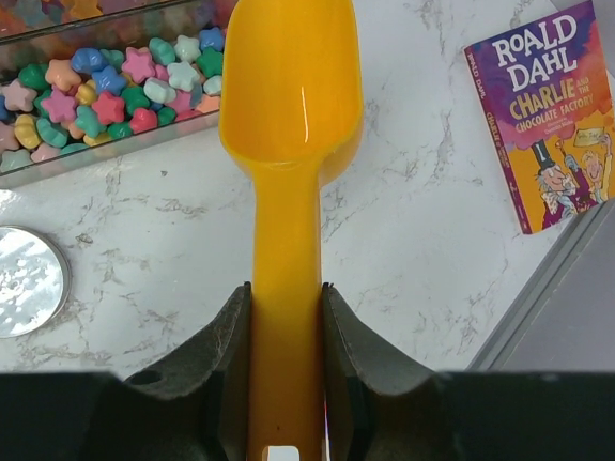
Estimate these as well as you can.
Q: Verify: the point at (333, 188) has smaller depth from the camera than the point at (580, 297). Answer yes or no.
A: Yes
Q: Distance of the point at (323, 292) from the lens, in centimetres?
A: 13.6 cm
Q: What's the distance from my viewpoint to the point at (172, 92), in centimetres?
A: 31.8 cm
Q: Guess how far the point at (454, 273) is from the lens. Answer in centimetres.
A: 41.8 cm
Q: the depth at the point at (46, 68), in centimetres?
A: 30.2 cm
